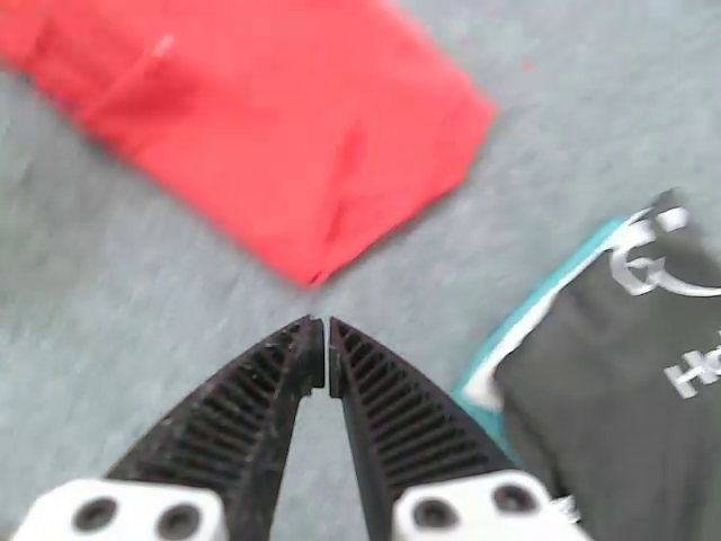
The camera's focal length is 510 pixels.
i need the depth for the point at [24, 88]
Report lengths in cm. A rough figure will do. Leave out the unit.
25
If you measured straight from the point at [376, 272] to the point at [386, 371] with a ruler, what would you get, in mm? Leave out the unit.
169
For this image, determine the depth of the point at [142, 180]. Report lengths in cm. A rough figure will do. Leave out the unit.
26
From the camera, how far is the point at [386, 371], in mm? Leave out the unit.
113
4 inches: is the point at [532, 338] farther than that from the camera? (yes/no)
yes
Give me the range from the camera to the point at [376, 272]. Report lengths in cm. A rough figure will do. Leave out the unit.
28
